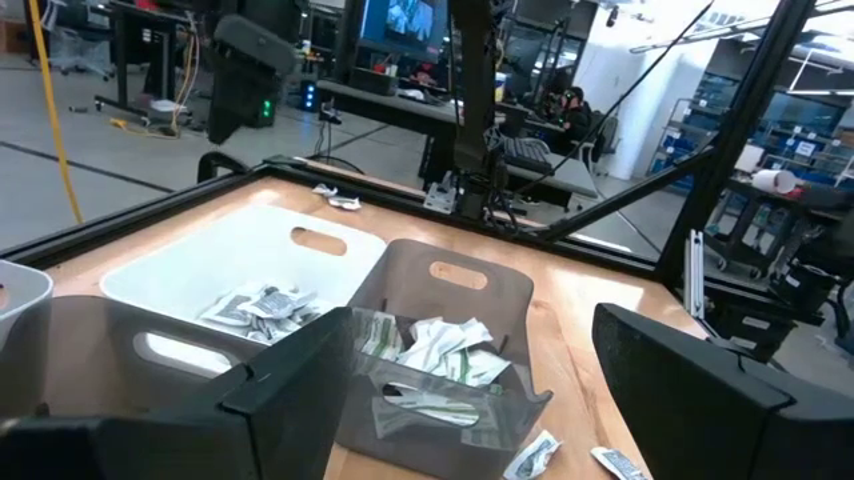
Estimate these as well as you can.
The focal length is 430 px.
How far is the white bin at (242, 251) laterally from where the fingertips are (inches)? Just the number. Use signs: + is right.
-7
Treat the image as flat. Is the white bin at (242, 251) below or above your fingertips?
above
